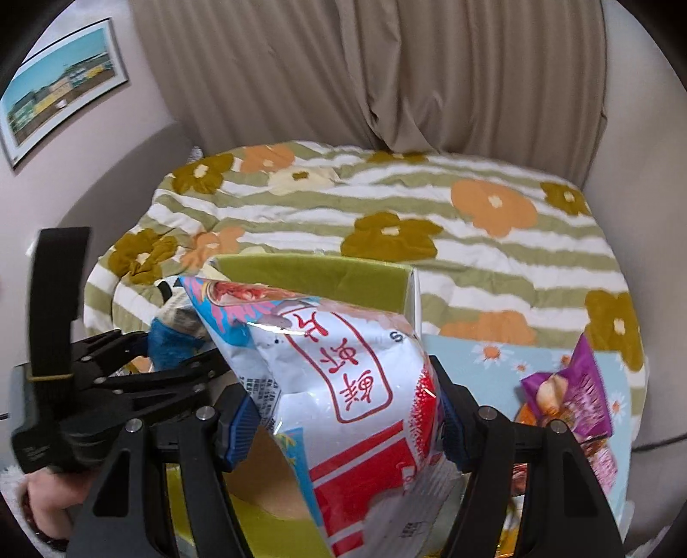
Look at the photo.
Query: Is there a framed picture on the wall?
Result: Yes, a framed picture hangs on the wall at the left.
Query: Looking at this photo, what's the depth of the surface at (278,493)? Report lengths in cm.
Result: 22.0 centimetres
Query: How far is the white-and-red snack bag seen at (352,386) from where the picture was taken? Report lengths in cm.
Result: 7.1 centimetres
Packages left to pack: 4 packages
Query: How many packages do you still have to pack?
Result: 4 packages
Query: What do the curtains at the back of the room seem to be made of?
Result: They seem to be made of fabric.
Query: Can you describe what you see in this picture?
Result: Black gripper fingers hold a white and red snack bag over an open yellow-green box, with a purple wrapper on a light blue floral surface to the right, and a flower-patterned bed, curtains and a framed picture behind.
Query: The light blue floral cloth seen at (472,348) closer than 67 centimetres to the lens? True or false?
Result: True
